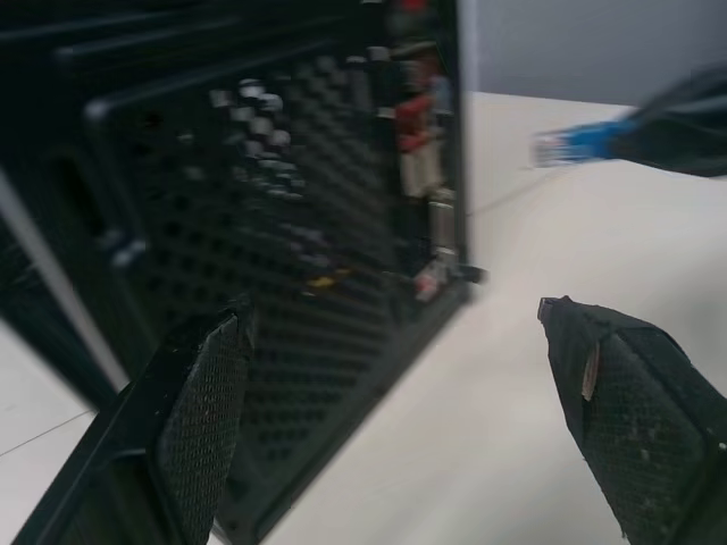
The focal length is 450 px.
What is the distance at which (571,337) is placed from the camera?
0.086 meters

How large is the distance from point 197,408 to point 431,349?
7.81 inches

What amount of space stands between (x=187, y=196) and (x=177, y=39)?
3.9 cm

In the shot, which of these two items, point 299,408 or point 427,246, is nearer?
point 299,408

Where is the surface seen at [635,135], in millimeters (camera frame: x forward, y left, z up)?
(132, -81, 42)

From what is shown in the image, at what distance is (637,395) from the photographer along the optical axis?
66 millimetres

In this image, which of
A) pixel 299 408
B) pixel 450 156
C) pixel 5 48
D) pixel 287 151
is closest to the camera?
pixel 5 48

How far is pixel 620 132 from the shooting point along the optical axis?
13.4 cm

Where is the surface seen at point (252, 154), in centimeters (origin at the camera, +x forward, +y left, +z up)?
(13.3, 3.3, 3.6)

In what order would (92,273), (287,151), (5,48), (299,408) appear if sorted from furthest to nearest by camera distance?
(299,408) → (287,151) → (92,273) → (5,48)

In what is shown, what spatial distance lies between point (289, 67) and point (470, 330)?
181 millimetres

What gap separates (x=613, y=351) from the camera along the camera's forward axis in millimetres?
72

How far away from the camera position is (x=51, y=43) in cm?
9.0

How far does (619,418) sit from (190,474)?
66mm

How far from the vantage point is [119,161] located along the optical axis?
4.12 inches

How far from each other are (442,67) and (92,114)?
147 mm

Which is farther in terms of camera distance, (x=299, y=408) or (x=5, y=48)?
(x=299, y=408)

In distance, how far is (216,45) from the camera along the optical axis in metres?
0.116

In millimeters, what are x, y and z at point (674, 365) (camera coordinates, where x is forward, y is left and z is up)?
(65, -45, -13)

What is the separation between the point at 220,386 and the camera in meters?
0.079

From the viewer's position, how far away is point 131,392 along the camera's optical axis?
6.4 centimetres

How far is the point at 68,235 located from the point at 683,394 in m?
0.120

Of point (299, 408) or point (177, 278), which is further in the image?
point (299, 408)
